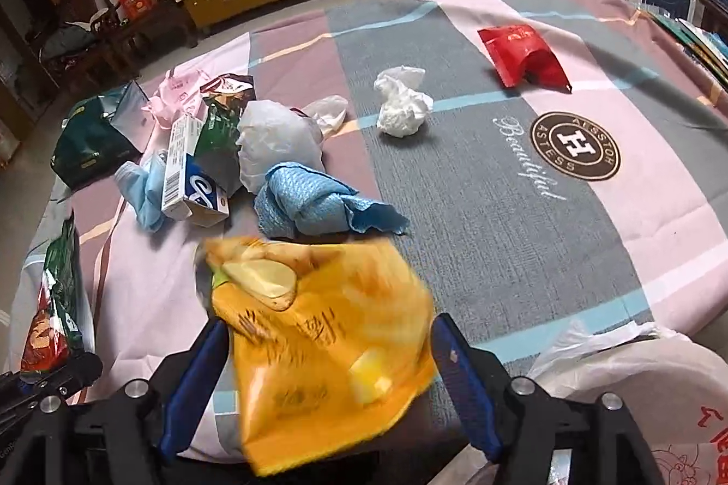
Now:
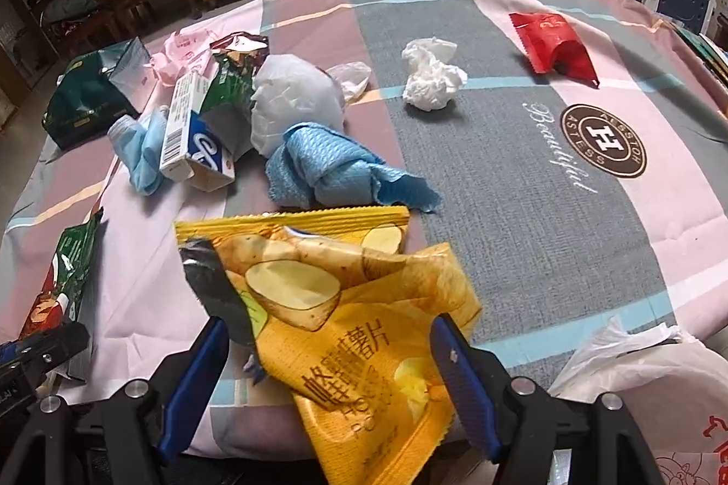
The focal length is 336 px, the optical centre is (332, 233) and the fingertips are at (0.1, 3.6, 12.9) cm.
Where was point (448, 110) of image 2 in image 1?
[420, 134]
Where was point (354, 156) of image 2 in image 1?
[327, 190]
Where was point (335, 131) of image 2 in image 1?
[310, 168]
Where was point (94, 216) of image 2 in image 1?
[106, 252]
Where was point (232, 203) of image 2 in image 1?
[229, 236]
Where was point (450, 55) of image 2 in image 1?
[420, 80]
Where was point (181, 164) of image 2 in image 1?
[180, 205]
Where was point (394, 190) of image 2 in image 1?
[366, 217]
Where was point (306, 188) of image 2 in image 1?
[289, 221]
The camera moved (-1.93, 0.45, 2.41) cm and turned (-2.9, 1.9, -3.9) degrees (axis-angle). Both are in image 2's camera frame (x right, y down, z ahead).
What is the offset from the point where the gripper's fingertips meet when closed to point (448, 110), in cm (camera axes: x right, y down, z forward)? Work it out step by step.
Same point in image 1: (420, 134)
Lens distortion: too large to triangulate
Depth ≈ 22.9 cm
Right of the camera ≈ 8.6 cm
Down from the camera ≈ -9.2 cm
From the fingertips = (right, down, depth) − fingertips = (8.6, -9.2, 22.9) − (0.1, 3.6, 12.9) = (8.5, -12.8, 10.0) cm
Between the fingers? no
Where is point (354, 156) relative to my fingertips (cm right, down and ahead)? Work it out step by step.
Same point in image 1: (327, 190)
Lens distortion: small
Without the rotation = (327, 190) rotated by (2.9, -1.9, 3.9) degrees = (319, 172)
Shift in x = 319 − 354 = -35 px
Pixels from centre = 319 − 332 = -13 px
Depth = (focal length × move right − pixels from centre × move ahead) / shift = (336 × (-1.93) − (-13) × 2.41) / (-35) = (-648.48 − (-31.33)) / (-35) = -617.15 / (-35) = 17.6 cm
Right of the camera = (x − centre x) × depth / focal length = (354 − 332) × 17.6 / 336 = 1.2 cm
Down from the camera = (y − centre y) × depth / focal length = (156 − 233) × 17.6 / 336 = -4.0 cm
From the fingertips = (right, down, depth) − fingertips = (1.2, -4.0, 17.6) − (0.1, 3.6, 12.9) = (1.1, -7.6, 4.7) cm
Between the fingers? no
